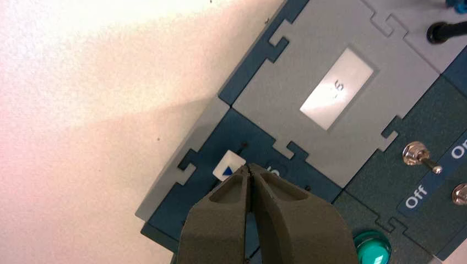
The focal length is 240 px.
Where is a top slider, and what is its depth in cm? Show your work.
Position in the image: (229, 165)
Endpoints: (219, 179), (237, 155)
Apparent span = sqrt((237 - 219)^2 + (179 - 155)^2) = 30 px
Real span ≈ 2.0 cm
Distance = focal length * real span / apparent span = 240 * 2.0 / 30 = 16.0 cm
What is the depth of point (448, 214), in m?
0.18
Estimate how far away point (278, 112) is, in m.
0.15
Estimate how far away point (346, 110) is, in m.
0.16
